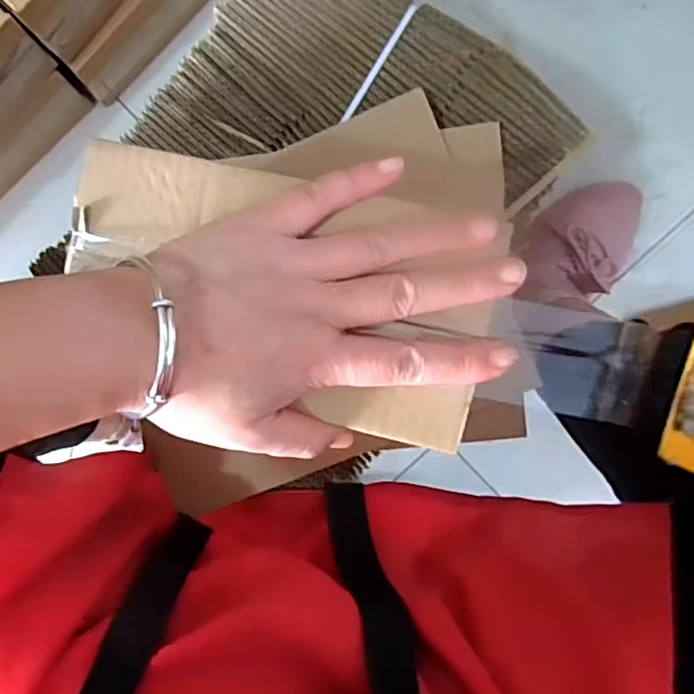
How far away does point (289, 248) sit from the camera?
256mm

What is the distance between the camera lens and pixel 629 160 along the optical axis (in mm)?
730

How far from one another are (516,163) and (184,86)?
0.261m

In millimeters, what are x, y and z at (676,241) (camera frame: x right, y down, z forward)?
(356, -119, 732)

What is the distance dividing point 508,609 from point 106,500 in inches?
9.94

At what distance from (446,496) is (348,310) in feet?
0.910

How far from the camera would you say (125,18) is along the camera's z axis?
591 millimetres

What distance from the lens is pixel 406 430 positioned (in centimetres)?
28.2

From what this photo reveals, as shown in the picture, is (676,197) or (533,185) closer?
(533,185)

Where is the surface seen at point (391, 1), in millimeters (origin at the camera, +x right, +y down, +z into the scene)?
(29, -262, 460)

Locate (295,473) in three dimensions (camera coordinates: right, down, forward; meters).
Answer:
(-0.045, 0.100, 0.476)

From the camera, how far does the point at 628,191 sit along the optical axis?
701 mm

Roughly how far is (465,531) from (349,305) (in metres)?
0.258

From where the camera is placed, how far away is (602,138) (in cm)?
72.1

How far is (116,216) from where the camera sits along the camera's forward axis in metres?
0.265

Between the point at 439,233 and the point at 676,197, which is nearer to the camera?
the point at 439,233

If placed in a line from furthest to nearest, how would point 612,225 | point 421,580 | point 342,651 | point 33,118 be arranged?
point 612,225 > point 33,118 > point 421,580 > point 342,651

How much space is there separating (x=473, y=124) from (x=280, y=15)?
171 mm

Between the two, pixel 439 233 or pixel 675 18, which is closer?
pixel 439 233

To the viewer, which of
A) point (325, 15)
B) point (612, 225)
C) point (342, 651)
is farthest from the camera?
point (612, 225)

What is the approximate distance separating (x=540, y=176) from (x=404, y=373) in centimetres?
28.2

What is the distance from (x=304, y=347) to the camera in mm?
249

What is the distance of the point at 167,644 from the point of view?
12.75 inches
